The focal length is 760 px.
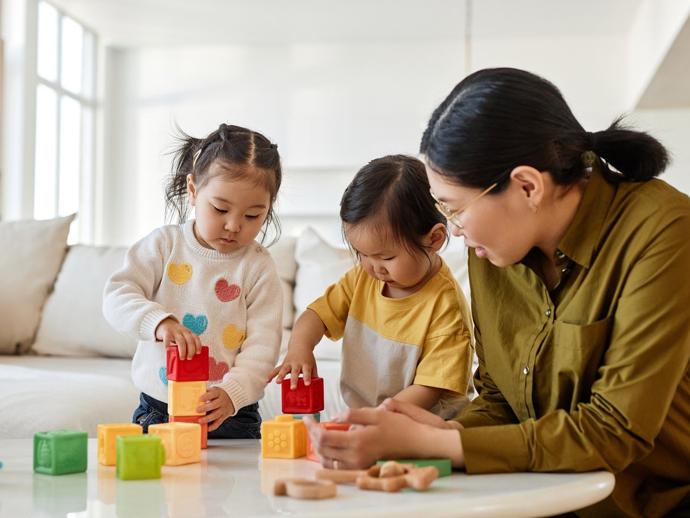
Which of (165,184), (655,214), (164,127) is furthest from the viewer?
(164,127)

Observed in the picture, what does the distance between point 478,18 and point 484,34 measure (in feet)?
1.41

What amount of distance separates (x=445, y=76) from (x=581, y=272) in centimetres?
595

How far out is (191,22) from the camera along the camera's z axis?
258 inches

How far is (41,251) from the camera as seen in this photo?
3.00 metres

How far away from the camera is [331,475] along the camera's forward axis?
89 cm

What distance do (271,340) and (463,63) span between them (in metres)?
5.75

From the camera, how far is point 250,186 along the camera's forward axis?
147 centimetres

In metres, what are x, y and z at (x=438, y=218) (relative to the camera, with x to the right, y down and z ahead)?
(0.18, -0.08, 1.48)

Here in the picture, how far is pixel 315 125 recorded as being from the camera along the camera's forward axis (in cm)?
684

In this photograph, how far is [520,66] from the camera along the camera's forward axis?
6.57m

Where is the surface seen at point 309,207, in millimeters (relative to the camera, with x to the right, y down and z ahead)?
(-322, -460, 6821)

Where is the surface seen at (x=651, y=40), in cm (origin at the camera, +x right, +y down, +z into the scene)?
(218, -155, 538)

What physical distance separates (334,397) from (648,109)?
502 centimetres

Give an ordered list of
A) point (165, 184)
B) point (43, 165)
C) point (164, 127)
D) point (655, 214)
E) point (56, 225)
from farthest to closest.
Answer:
point (164, 127) > point (43, 165) > point (56, 225) > point (165, 184) > point (655, 214)

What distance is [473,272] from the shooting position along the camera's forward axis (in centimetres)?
135

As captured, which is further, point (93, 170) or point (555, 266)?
point (93, 170)

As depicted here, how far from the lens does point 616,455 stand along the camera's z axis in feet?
3.16

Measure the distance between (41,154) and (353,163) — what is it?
8.53 ft

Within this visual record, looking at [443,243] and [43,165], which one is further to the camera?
[43,165]

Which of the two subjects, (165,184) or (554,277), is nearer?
(554,277)

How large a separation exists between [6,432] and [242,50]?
5614 millimetres

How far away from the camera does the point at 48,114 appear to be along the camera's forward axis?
619cm
